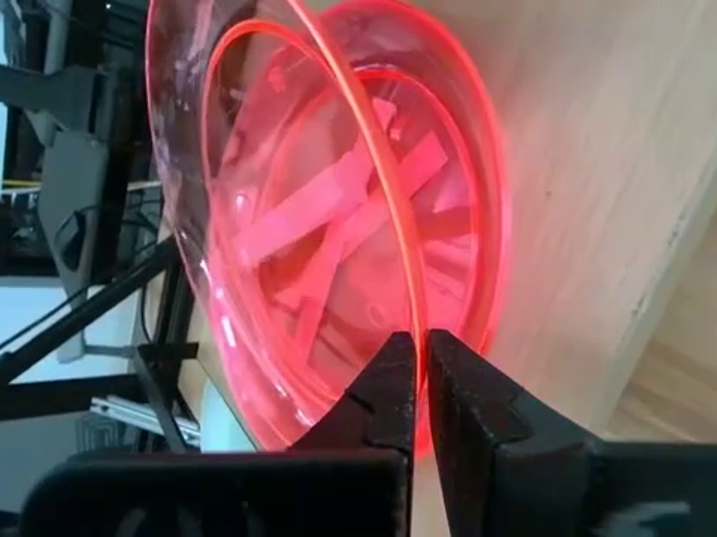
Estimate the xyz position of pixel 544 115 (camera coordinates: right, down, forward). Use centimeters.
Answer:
(4.7, -3.8, 11.9)

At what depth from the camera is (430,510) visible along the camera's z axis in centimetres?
14.7

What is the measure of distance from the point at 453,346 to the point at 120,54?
96.2 centimetres

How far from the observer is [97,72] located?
1.688 feet

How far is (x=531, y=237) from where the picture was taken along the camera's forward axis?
12.1 cm

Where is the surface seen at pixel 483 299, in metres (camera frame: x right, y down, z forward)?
(0.034, 0.008, 0.130)

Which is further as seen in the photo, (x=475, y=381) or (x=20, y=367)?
(x=20, y=367)

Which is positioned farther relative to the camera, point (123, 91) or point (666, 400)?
point (123, 91)

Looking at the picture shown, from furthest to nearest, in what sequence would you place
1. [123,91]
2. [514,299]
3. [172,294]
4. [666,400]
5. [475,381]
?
[172,294] > [123,91] > [666,400] > [514,299] > [475,381]

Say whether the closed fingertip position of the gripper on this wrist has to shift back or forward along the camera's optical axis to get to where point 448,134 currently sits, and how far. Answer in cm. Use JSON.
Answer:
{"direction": "forward", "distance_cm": 3.5}

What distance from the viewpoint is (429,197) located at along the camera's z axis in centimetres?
14.8

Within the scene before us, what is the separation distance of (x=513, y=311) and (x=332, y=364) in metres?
0.071

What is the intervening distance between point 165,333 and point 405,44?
0.653 metres

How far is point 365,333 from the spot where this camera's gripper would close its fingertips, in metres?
0.053

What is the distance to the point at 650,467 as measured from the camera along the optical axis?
0.034 metres

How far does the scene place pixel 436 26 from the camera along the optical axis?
0.142 metres

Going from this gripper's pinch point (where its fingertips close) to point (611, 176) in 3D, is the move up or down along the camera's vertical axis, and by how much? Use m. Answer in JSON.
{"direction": "up", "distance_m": 0.039}

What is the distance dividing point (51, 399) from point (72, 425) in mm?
1263

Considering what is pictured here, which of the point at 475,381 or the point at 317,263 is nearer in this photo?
the point at 475,381

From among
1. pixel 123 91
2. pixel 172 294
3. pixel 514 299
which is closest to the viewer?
pixel 514 299

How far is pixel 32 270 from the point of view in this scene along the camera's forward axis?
3.258m

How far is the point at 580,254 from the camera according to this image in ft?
0.364

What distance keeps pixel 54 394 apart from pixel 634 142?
71.0cm

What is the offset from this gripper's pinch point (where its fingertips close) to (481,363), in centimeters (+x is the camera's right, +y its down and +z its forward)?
(0.8, -0.2, -2.4)

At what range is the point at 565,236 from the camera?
0.374 feet

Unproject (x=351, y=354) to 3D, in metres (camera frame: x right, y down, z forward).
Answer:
(-0.002, 0.029, 0.164)

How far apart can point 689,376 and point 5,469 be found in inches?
75.54
